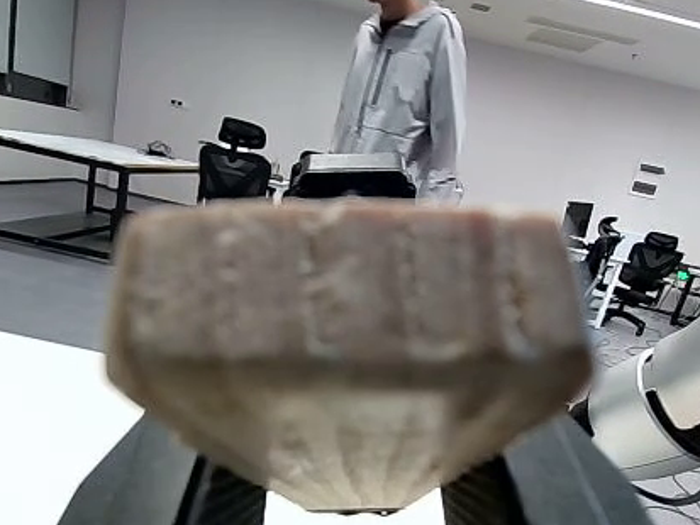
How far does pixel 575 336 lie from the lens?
43 mm

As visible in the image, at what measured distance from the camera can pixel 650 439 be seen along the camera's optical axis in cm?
33.1

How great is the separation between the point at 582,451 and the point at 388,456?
2.8 centimetres

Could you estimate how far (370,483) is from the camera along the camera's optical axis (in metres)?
0.066

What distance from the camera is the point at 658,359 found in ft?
1.116

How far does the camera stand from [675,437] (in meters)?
0.323

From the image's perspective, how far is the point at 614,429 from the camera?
34.6cm

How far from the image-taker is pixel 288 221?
4.5 centimetres

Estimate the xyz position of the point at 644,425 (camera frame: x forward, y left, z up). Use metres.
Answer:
(0.332, -0.190, -0.106)

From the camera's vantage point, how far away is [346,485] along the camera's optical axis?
67 mm

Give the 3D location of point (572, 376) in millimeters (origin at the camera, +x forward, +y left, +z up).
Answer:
(43, -19, -10)

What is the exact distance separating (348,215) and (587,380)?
0.025 metres

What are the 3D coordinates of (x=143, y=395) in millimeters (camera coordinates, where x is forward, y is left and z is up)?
(42, 17, -11)

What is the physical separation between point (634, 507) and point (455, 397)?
3.3 centimetres

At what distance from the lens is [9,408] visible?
0.498 m
